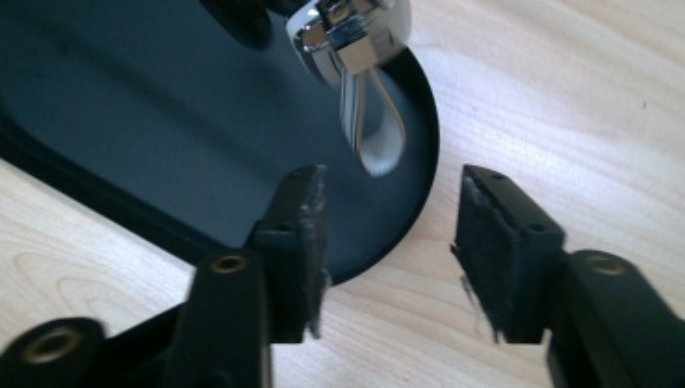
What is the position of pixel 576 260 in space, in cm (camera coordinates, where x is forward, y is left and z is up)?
(7.0, -4.2, -1.2)

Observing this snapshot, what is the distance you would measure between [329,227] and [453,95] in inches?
4.05

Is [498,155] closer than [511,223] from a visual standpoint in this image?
No

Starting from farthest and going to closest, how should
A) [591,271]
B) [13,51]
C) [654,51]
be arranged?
1. [13,51]
2. [654,51]
3. [591,271]

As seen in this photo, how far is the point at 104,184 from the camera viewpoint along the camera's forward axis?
0.237m

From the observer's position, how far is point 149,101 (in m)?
0.238

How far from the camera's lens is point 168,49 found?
0.782 ft

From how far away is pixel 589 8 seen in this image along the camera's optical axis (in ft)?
0.735

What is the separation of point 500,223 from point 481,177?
0.018m

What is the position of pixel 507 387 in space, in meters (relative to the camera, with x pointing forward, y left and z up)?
(0.214, -0.089, -0.103)

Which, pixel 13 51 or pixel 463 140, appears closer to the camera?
pixel 463 140

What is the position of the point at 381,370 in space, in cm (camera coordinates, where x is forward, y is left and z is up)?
(22.0, -2.1, -9.5)

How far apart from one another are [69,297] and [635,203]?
0.322m

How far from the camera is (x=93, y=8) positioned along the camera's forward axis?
244 mm

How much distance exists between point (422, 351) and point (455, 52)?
0.553ft

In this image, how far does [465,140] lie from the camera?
225 mm

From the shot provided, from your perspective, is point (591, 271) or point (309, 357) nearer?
point (591, 271)

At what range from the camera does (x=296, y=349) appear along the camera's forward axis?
0.734 ft

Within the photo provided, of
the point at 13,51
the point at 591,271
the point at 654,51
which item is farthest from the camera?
the point at 13,51

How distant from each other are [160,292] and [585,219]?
0.240 m

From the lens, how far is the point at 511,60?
0.740ft

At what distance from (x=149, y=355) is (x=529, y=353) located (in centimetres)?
20.7

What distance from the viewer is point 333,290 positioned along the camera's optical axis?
0.736 ft
